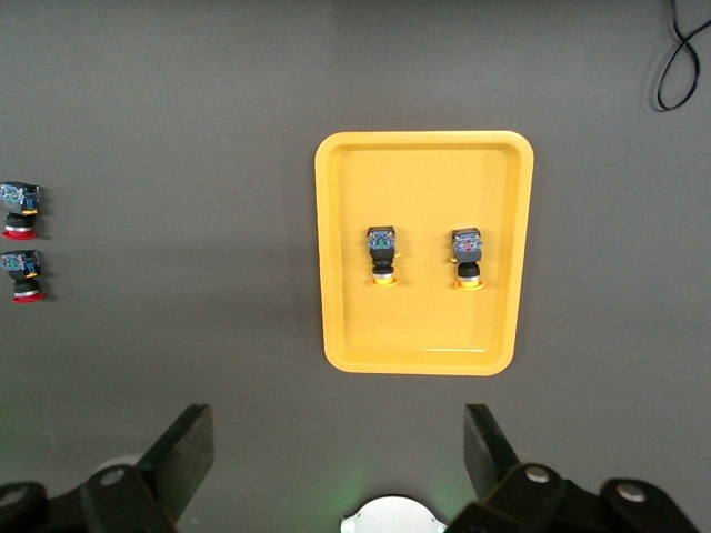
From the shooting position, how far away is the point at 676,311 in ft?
1.909

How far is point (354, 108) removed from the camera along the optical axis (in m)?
0.538

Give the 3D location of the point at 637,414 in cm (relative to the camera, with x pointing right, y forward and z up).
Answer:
(41.6, 63.6, -21.9)

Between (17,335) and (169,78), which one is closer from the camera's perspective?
(169,78)

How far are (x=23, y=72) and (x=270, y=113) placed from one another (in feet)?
1.092

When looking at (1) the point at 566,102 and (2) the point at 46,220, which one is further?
(2) the point at 46,220

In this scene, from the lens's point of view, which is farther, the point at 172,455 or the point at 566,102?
the point at 566,102

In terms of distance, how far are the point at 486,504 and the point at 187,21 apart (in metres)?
0.609

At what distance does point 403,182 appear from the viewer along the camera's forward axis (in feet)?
1.833

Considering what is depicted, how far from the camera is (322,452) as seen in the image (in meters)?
0.710

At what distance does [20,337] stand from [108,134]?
37.7cm

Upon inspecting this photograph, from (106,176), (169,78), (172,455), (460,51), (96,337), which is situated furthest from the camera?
(96,337)

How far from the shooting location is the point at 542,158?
0.537m

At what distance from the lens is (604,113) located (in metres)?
0.515

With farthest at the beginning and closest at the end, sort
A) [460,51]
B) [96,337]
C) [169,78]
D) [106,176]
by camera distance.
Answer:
1. [96,337]
2. [106,176]
3. [169,78]
4. [460,51]

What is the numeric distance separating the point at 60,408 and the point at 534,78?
34.91 inches

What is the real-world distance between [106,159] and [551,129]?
0.589 metres

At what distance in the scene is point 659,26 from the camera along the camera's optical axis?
48.2 cm

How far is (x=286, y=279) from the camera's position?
62.0 cm

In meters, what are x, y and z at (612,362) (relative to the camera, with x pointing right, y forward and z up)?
(0.365, 0.613, -0.136)

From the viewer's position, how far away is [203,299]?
0.641 metres

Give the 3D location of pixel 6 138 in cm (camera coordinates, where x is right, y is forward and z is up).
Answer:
(-48.9, 59.1, 18.0)

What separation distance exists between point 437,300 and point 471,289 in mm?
58
